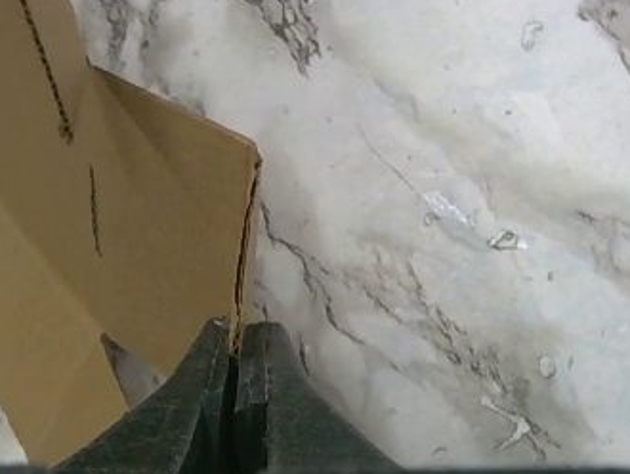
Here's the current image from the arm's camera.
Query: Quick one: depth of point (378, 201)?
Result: 25.7 cm
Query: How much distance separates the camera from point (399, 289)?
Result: 24.1 cm
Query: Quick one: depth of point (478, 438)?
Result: 21.6 cm
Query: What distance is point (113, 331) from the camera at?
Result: 23.5 cm
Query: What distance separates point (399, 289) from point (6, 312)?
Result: 14.0 cm
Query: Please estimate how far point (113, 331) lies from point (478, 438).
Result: 11.5 cm
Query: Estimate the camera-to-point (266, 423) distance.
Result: 9.1 cm
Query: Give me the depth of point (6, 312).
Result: 26.4 cm
